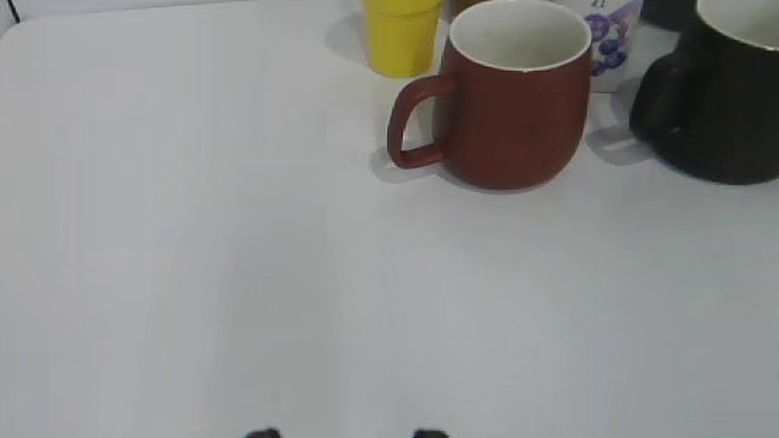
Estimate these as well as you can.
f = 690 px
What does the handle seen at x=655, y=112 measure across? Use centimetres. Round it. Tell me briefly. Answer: The handle seen at x=655, y=112 measures 2 centimetres across.
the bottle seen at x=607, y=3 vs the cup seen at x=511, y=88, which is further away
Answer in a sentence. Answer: Comparing how far the bottle seen at x=607, y=3 and the cup seen at x=511, y=88 are from the camera, the farther is the bottle.
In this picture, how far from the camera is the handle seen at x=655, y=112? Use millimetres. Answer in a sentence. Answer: The handle seen at x=655, y=112 has a depth from the camera of 393 millimetres.
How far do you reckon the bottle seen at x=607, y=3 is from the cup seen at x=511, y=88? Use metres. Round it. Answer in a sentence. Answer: Measured in 3D, the distance from the bottle seen at x=607, y=3 to the cup seen at x=511, y=88 is 0.13 metres.
